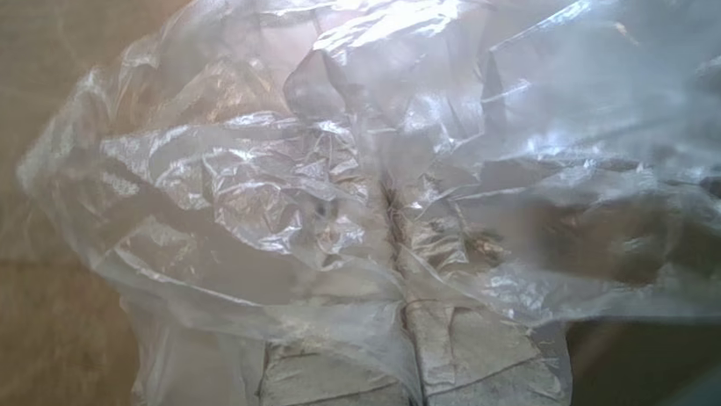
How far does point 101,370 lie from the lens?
0.741m

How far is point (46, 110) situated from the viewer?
40.17 inches

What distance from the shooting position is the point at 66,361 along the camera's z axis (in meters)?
0.748

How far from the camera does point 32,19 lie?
1.193 metres

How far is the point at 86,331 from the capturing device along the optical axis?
0.772 metres

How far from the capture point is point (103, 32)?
1.169 m

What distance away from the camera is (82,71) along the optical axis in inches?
43.02

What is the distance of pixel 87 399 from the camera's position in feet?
2.360

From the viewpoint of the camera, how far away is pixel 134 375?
730 millimetres
